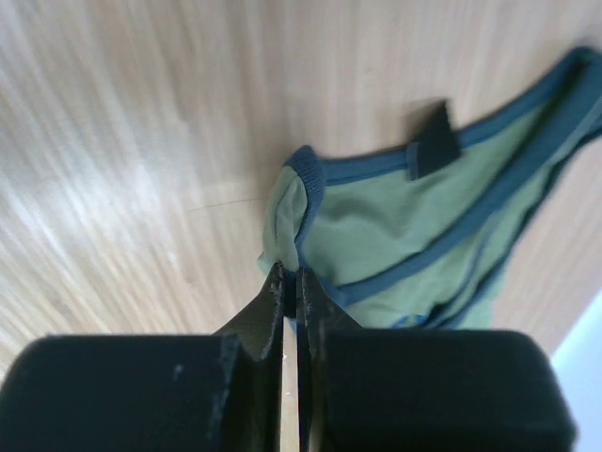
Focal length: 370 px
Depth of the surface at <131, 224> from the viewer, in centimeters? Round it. 18 centimeters
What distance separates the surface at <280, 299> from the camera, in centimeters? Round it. 11 centimeters
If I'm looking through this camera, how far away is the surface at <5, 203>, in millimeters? 156 millimeters
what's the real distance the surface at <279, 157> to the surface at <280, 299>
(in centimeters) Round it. 10 centimeters
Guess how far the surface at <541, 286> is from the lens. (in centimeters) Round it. 40 centimeters
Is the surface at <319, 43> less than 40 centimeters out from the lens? Yes
